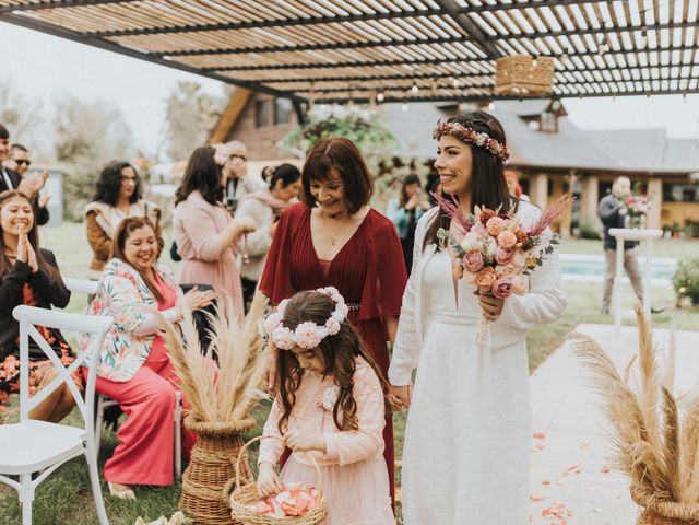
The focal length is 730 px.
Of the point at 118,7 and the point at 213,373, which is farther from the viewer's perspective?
the point at 118,7

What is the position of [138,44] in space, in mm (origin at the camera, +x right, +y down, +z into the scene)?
(-2121, -2187, 7352)

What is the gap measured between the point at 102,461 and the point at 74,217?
26727 millimetres

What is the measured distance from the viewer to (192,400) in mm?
3584

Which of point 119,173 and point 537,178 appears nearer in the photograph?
point 119,173

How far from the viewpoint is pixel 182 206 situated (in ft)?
16.5

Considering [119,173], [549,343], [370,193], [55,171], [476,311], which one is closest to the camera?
[476,311]

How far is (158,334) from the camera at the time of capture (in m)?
4.15

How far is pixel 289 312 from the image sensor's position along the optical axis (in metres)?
2.58

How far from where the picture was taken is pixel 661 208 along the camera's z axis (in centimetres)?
3288

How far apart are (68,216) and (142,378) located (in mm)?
27486

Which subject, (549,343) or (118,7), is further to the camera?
(549,343)

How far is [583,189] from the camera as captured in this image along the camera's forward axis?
33125 millimetres

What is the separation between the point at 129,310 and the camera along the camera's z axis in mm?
4035

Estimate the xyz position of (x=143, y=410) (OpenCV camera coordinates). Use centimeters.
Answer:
(-111, 80, 395)

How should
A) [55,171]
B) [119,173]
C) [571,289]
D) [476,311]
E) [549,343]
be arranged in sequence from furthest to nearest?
[55,171], [571,289], [549,343], [119,173], [476,311]

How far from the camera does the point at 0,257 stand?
13.0 feet

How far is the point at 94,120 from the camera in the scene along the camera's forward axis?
1559 inches

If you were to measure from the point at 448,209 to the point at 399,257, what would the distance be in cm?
84

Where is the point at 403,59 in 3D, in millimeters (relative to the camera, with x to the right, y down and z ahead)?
(590, -2212, 7996)

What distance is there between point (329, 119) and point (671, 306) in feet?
21.8

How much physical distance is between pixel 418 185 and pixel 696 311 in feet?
19.7

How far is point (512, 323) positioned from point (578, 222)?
109ft
